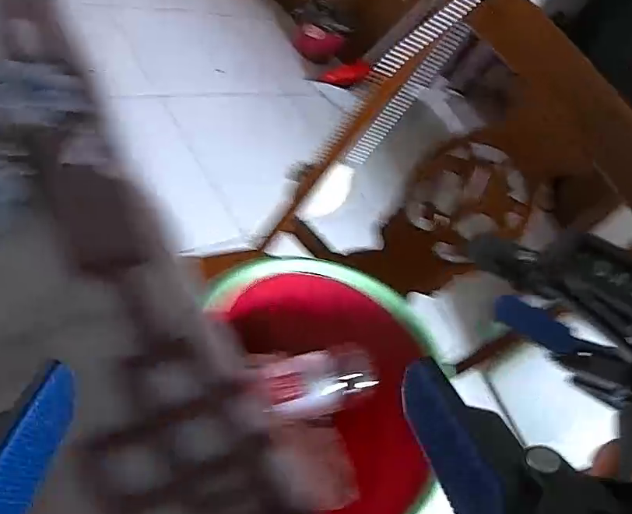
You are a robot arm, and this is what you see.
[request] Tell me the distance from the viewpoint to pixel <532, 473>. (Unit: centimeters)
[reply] 7.4 cm or so.
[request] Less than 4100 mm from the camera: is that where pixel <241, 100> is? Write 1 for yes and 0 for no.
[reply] 1
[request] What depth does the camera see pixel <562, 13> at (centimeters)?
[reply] It's about 295.2 cm away.
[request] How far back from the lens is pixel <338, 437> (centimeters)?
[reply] It's roughly 46.3 cm from the lens.
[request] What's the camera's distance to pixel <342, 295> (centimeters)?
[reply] Estimated at 43.5 cm.
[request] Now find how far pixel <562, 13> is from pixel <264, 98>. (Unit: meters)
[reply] Straight line: 2.698 m.
